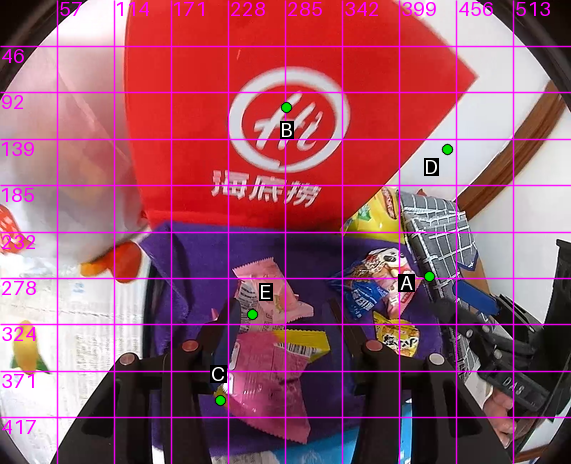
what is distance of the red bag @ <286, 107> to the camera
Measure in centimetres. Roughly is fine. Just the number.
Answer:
12
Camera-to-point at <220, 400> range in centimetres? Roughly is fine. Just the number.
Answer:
14
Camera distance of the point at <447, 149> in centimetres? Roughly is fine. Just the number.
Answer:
30
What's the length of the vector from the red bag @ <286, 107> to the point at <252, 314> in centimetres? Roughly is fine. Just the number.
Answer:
15
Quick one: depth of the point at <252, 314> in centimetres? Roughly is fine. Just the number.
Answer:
17
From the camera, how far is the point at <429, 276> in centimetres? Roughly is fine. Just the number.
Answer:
27
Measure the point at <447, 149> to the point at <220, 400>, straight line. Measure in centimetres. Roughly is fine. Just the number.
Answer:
51
